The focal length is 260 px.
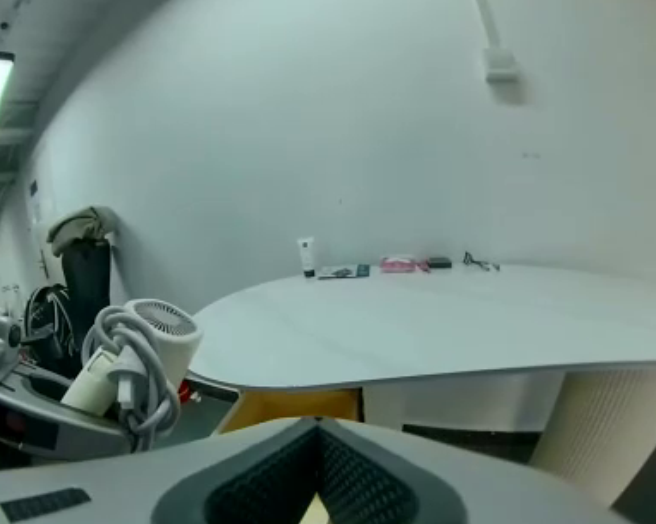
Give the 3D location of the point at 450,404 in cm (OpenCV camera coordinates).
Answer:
(46.7, 52.2, 83.6)

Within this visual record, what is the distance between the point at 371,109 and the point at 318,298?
1.899 feet

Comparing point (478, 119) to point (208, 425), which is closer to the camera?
point (478, 119)

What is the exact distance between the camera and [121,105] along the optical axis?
1073mm

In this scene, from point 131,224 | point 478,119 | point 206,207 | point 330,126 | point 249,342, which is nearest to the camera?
point 249,342

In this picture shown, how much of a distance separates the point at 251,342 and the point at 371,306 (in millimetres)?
235

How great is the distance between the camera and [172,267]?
1158 millimetres

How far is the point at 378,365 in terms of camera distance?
0.299m

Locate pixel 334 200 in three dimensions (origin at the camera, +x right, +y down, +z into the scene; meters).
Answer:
(0.020, -0.198, 0.827)

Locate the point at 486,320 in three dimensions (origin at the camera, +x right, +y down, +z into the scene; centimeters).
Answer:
(25.7, 8.9, 37.7)

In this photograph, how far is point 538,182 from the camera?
612mm

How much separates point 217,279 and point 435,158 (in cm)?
93.7

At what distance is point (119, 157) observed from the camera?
1.152m

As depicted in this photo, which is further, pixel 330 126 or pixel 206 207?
pixel 206 207

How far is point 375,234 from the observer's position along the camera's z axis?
0.803 metres

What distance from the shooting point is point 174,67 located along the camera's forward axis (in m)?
0.917

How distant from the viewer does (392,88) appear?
0.696 meters

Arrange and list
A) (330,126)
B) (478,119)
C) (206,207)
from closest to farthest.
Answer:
1. (478,119)
2. (330,126)
3. (206,207)

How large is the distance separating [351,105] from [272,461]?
87.3 cm

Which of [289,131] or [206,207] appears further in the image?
[206,207]

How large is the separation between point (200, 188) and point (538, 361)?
1160mm

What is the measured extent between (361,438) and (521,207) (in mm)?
803

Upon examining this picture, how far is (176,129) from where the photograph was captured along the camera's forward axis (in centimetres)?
97.9
